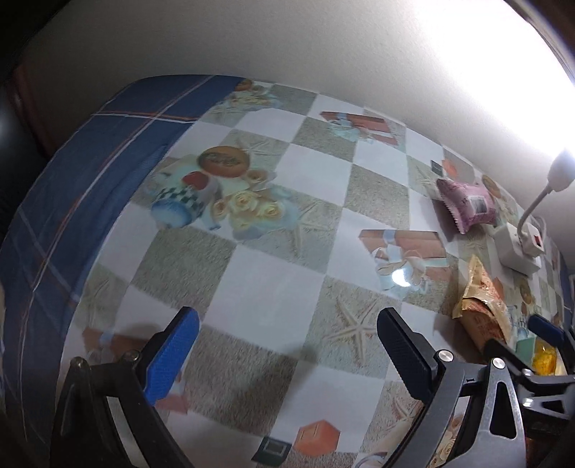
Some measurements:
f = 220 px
Is point <459, 189> nearer to the camera than point <189, 270>, or the other way round? -> point <189, 270>
How far does point <315, 405> lie from the point of view of this shot? Report lengths in millimeters. -> 116mm
How far is point <157, 288> from me, looking through this camera? Report lengths in millimeters. -> 137mm
How far does point <239, 206> lie from the point of view of this shot? Report lengths in millimeters. -> 171mm
Estimate how far point <218, 214> lies from point <459, 189> in the physical scene. Report lengths in millimeters. -> 236mm
depth of point <315, 254>
Report lengths in millimeters. -> 160mm
please estimate depth for point <218, 214>
Report lengths in millimeters. -> 166mm
